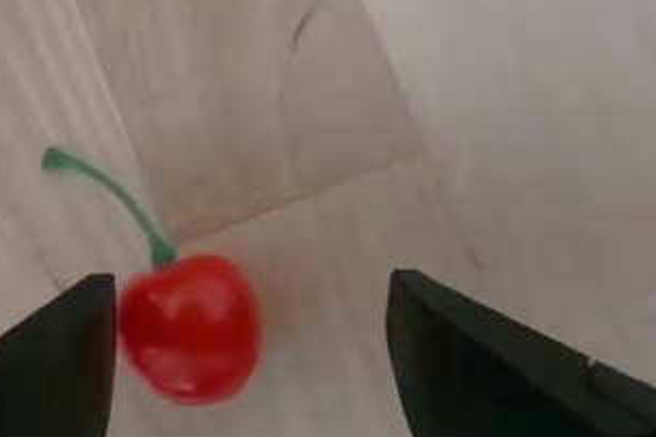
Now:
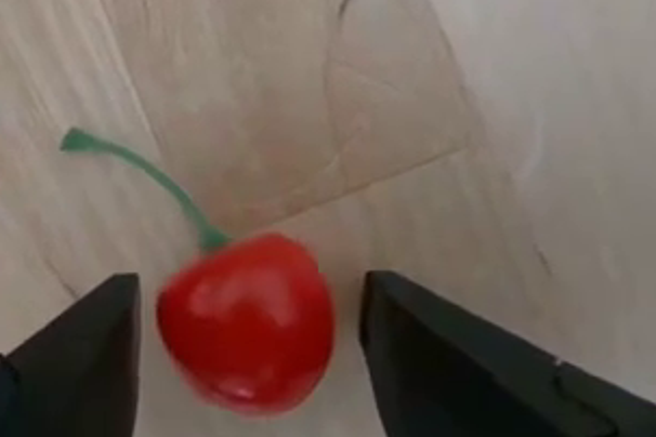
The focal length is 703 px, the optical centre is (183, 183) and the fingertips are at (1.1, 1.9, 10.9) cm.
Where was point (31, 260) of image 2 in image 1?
[24, 259]
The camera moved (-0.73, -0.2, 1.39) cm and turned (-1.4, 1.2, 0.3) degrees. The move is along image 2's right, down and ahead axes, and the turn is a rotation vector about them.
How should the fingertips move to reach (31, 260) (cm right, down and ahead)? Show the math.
Same point in image 1: (24, 259)
Lens distortion: small
With the camera's turn undone = (24, 259) rotated by (1.4, -1.2, -0.3) degrees = (9, 243)
Parallax in x = 9 - 31 = -22 px
Pixels from centre = 9 - 183 = -174 px
Depth = (focal length × move right - pixels from centre × move ahead) / parallax = (703 × (-0.73) - (-174) × 1.39) / (-22) = (-513.19 - (-241.86)) / (-22) = -271.33 / (-22) = 12.3 cm
Right of the camera = (x - centre x) × depth / focal length = (31 - 183) × 12.3 / 703 = -2.7 cm
Down from the camera = (y - centre y) × depth / focal length = (260 - 183) × 12.3 / 703 = 1.3 cm
Offset = (right, down, depth) - fingertips = (-2.7, 1.3, 12.3) - (1.1, 1.9, 10.9) = (-3.8, -0.6, 1.4) cm
Between the fingers? maybe
